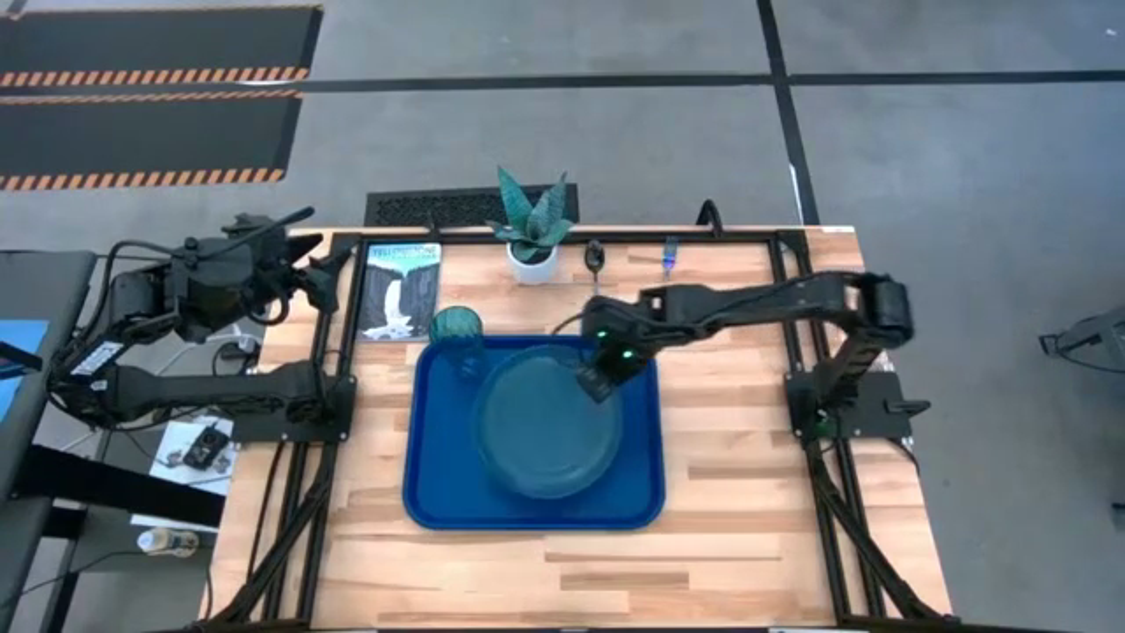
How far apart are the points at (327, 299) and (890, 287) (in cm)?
69.1
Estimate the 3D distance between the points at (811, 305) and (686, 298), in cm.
15.1
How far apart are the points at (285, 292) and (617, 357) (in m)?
0.471
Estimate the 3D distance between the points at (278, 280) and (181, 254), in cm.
12.9
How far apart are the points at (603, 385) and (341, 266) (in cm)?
40.9
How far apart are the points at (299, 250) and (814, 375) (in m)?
0.824
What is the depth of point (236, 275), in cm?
59.1
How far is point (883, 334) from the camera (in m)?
0.661
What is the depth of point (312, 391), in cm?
90.2
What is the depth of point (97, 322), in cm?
63.9
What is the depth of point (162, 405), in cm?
80.2
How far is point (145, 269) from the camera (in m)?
0.622
